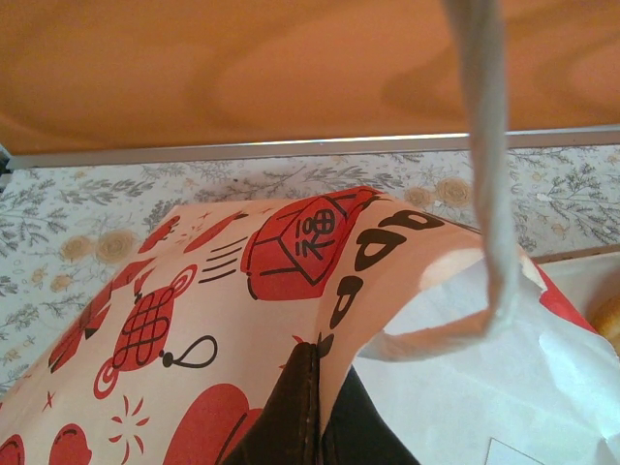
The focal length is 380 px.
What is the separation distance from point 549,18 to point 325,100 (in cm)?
23.2

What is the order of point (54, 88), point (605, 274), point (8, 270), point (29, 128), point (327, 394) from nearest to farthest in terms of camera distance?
point (327, 394), point (605, 274), point (8, 270), point (54, 88), point (29, 128)

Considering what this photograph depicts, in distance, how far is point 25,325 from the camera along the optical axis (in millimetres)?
340

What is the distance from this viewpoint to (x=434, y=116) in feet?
1.491

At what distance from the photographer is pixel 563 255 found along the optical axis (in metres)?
0.360

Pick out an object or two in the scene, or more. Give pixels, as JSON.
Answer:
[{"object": "paper bag", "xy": [194, 291]}]

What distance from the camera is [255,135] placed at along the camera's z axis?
47.0 cm

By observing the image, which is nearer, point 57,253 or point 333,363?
point 333,363

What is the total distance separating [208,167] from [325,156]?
0.134 metres

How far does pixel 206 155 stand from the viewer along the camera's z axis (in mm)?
449

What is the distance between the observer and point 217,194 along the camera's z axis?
0.413 m

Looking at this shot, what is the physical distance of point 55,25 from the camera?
35.0 cm

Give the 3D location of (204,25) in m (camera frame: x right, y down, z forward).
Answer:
(-0.100, -0.195, 0.356)

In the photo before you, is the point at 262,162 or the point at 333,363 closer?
the point at 333,363

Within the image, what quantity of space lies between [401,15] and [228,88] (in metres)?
0.192

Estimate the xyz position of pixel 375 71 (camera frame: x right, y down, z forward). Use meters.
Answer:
(0.069, -0.171, 0.403)

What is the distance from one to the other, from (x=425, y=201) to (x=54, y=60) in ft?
1.334

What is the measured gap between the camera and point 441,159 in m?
0.431
